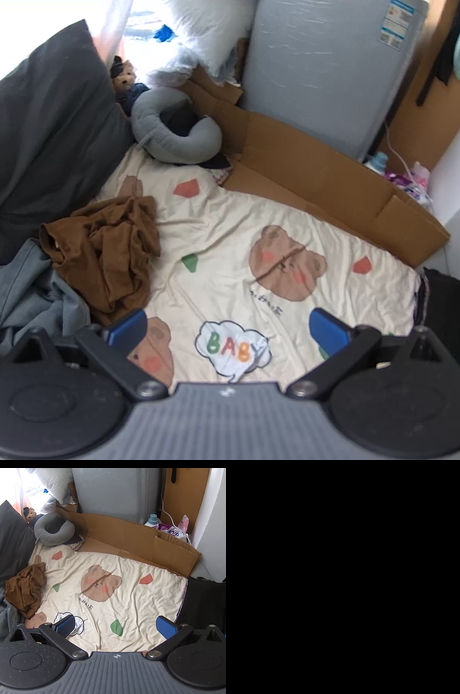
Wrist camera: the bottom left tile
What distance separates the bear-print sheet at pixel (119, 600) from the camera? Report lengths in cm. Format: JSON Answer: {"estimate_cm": 64}
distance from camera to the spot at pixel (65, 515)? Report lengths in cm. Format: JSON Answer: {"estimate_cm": 85}
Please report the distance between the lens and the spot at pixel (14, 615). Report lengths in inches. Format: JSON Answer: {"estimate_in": 21}
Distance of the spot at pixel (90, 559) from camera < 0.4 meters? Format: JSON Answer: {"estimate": false}
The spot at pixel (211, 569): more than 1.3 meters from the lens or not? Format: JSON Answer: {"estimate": false}
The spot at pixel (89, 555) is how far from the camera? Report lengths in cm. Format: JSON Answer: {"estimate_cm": 82}
